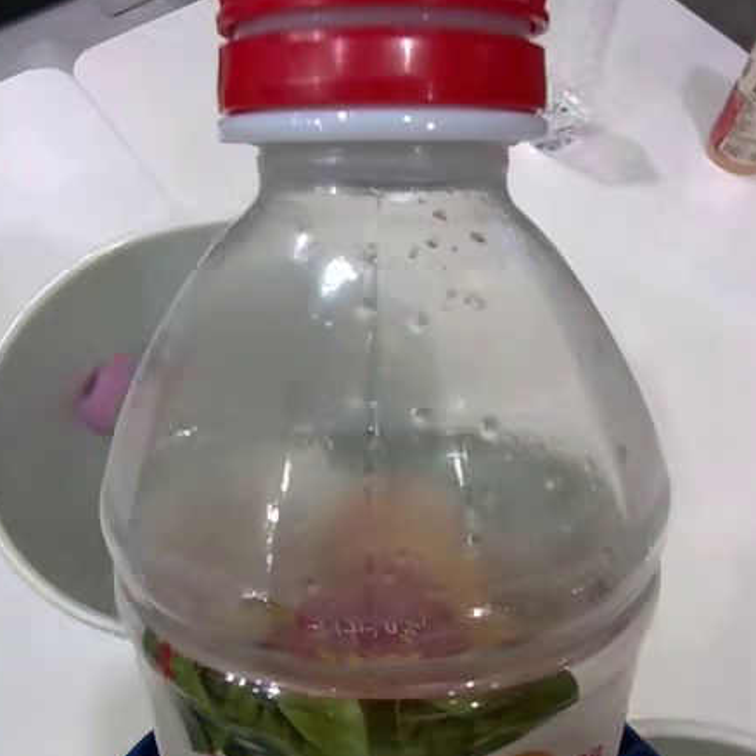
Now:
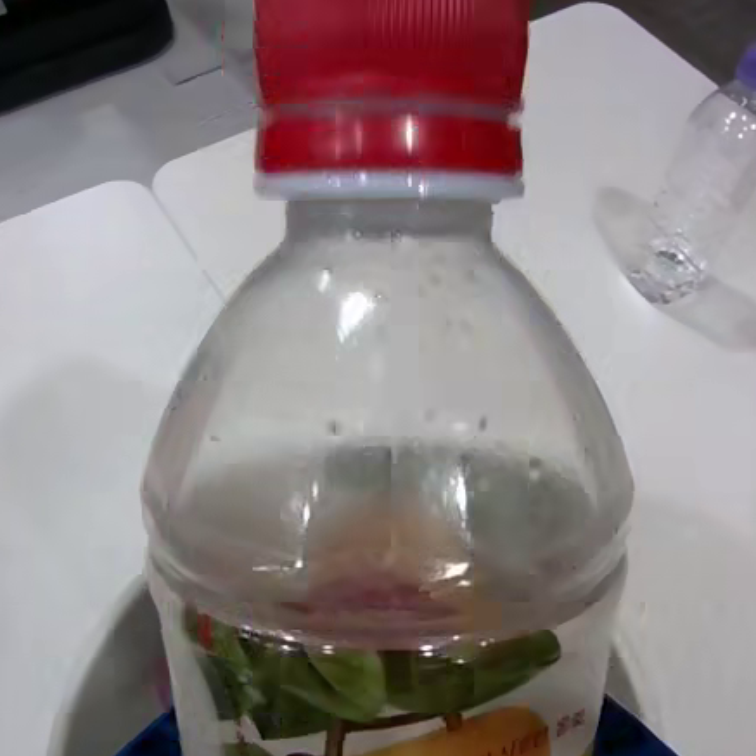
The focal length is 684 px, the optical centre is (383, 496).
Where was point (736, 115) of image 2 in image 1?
out of view
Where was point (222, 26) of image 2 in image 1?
out of view
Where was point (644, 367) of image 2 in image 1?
[534, 208]
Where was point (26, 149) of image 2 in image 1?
out of view
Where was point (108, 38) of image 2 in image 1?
out of view
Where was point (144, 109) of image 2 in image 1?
[82, 45]
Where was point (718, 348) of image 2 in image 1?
[602, 188]
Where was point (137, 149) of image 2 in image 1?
hidden
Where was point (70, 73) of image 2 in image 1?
[2, 10]
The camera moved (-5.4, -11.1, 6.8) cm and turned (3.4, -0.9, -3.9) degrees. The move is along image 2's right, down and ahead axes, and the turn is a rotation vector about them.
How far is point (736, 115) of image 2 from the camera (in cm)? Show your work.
Match in image 1: out of view, so can't triangulate
Depth by eye ≈ 47.1 cm
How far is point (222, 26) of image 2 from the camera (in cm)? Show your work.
Match in image 1: out of view, so can't triangulate
Depth by eye ≈ 218.1 cm
